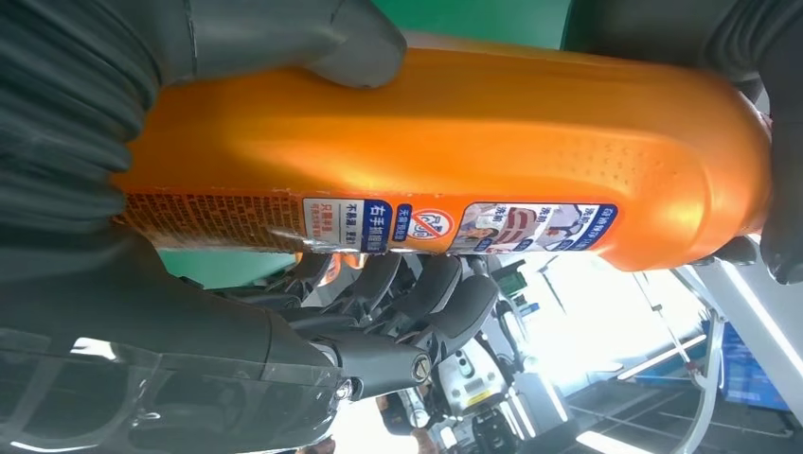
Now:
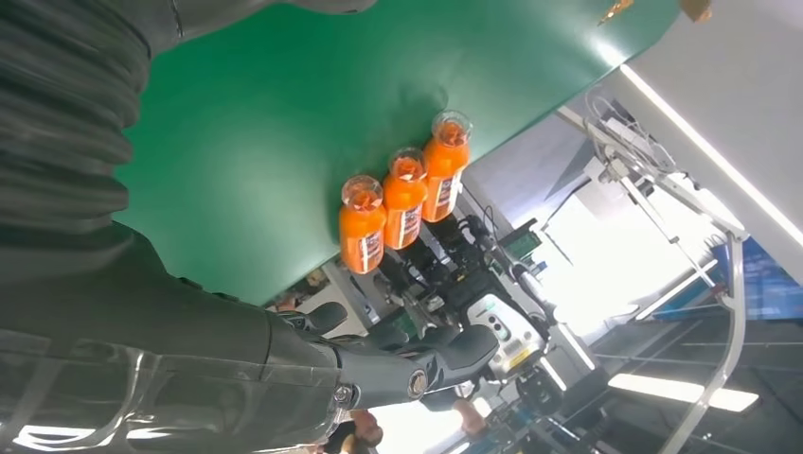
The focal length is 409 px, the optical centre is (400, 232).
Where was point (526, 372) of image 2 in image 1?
[483, 413]
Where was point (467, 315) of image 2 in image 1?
hidden
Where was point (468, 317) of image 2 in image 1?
hidden
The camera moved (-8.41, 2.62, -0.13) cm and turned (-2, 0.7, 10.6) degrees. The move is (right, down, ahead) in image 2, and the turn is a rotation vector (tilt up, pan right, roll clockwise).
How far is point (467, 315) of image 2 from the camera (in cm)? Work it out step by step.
Same point in image 1: hidden, so can't triangulate
Depth by eye ≈ 181.1 cm
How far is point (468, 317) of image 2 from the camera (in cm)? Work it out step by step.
Same point in image 1: hidden, so can't triangulate
Depth by eye ≈ 181.0 cm
